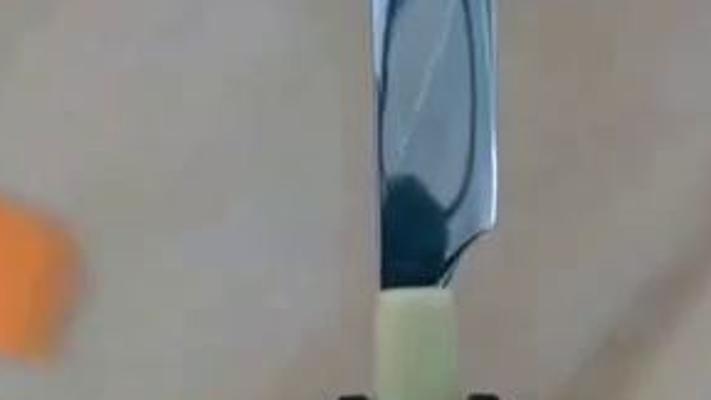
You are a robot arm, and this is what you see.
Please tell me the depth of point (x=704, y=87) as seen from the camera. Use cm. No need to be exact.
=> I'd say 18 cm.
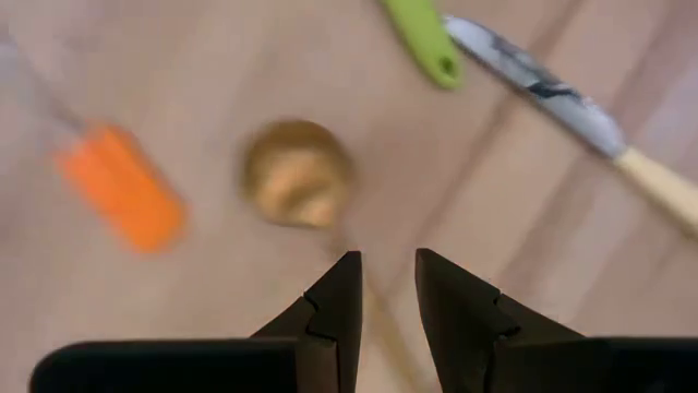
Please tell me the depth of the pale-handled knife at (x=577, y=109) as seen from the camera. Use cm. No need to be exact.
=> I'd say 17 cm.
